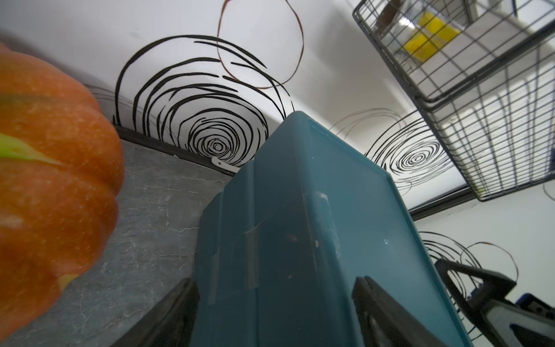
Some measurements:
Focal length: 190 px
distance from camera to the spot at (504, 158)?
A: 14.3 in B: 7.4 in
B
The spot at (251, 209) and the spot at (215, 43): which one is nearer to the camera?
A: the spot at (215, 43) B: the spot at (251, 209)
B
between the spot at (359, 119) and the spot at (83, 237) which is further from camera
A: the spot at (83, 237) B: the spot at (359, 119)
B
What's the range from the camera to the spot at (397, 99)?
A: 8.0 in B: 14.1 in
B
